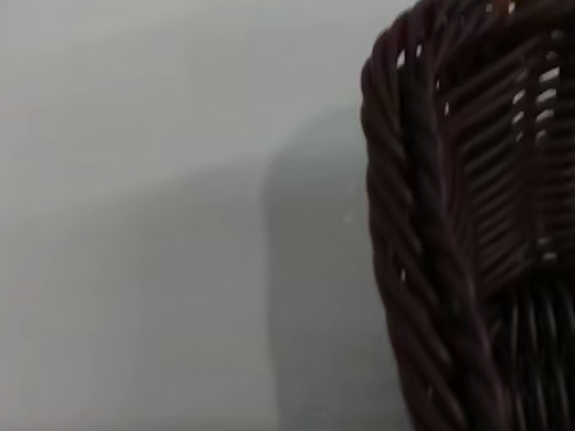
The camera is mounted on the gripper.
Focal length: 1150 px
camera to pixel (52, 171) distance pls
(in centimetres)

46.6 centimetres

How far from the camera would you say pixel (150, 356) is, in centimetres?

42.8 centimetres

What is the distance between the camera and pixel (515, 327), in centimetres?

42.9 centimetres

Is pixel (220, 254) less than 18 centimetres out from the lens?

no

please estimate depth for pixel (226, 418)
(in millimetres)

417 millimetres

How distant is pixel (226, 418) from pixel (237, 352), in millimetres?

26 millimetres

